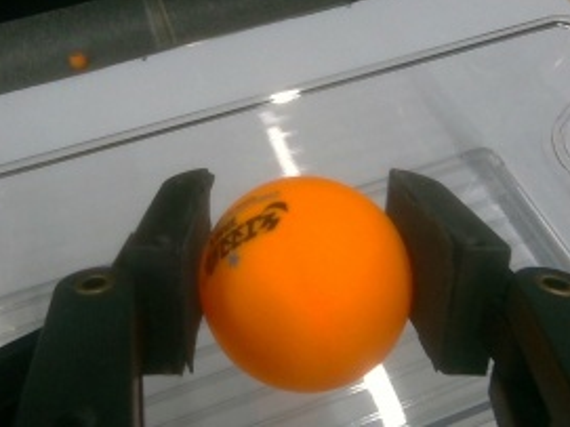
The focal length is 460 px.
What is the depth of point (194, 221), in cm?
8.2
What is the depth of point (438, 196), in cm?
8.5
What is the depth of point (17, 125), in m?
0.232
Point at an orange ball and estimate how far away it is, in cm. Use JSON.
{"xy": [306, 280], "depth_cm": 7.1}
